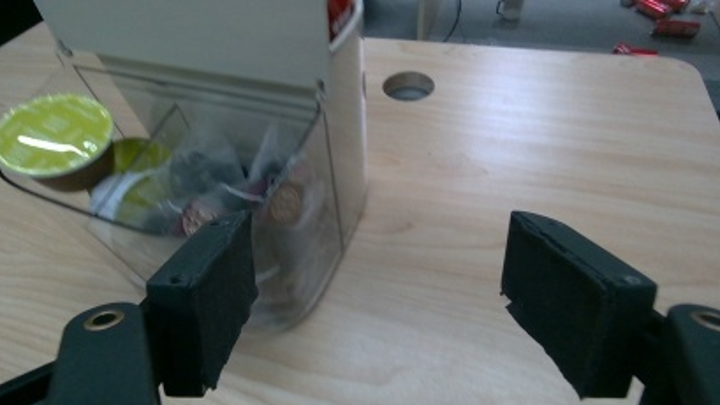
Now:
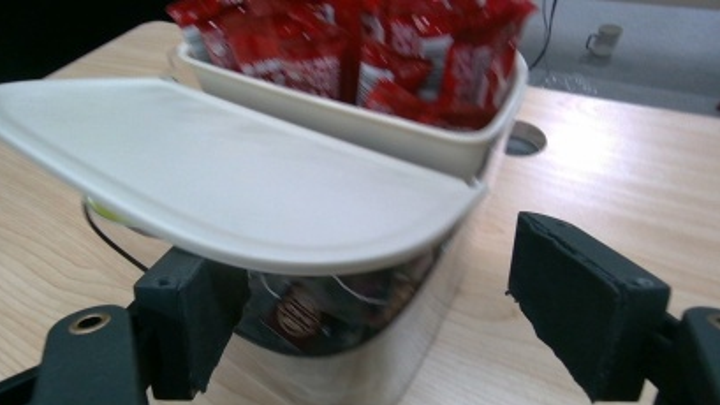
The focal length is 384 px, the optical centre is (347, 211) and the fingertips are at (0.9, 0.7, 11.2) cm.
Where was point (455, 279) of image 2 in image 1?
[353, 203]
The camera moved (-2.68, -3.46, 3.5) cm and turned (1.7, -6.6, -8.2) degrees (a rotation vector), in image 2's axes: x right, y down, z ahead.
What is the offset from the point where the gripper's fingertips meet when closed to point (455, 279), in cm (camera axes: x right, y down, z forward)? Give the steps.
Match in image 1: (353, 203)
Lens distortion: small
With the camera's turn undone = (353, 203) rotated by (-1.7, 6.6, 8.2) degrees = (398, 218)
Disparity in y = 218 - 279 = -61 px
Pixels from centre = 218 - 211 = 7 px
Depth = (focal length * move down - pixels from centre * move ahead) / disparity = (384 * (-3.46) - 7 * 3.5) / (-61) = (-1328.64 - 24.5) / (-61) = -1353.14 / (-61) = 22.2 cm
Right of the camera = (x - centre x) * depth / focal length = (455 - 347) * 22.2 / 384 = 6.2 cm
Down from the camera = (y - centre y) * depth / focal length = (279 - 211) * 22.2 / 384 = 3.9 cm
Offset = (right, down, depth) - fingertips = (6.2, 3.9, 22.2) - (0.9, 0.7, 11.2) = (5.3, 3.2, 11.0) cm
Between the fingers? no
